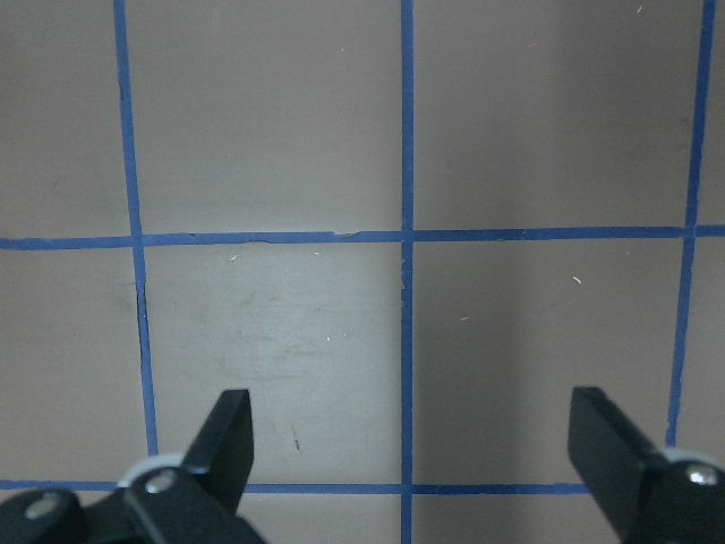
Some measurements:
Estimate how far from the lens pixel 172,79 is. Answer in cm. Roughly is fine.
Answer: 45 centimeters
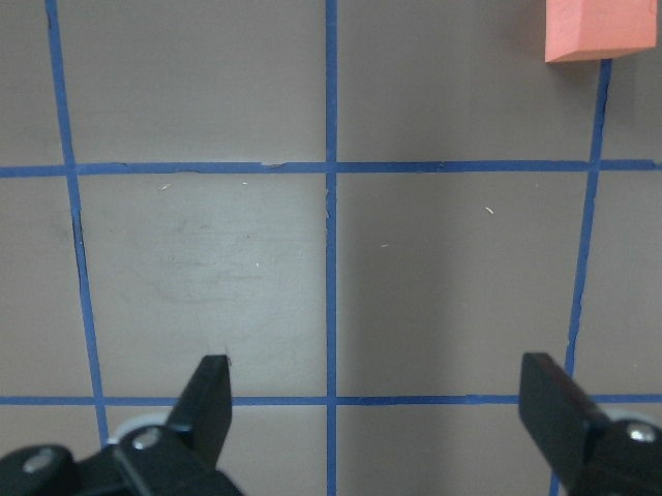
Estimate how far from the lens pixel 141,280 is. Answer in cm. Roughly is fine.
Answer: 47 centimeters
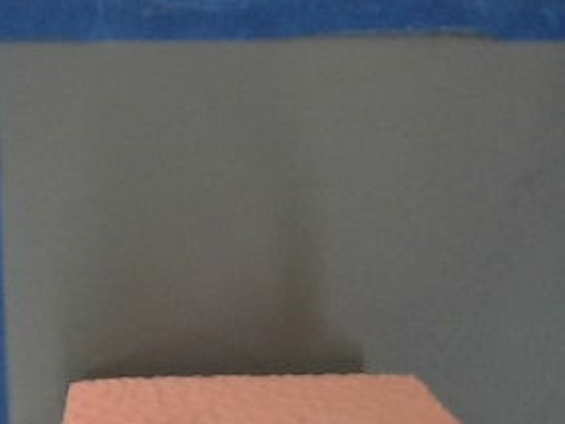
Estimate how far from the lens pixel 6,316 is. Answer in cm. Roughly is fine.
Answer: 15 centimeters
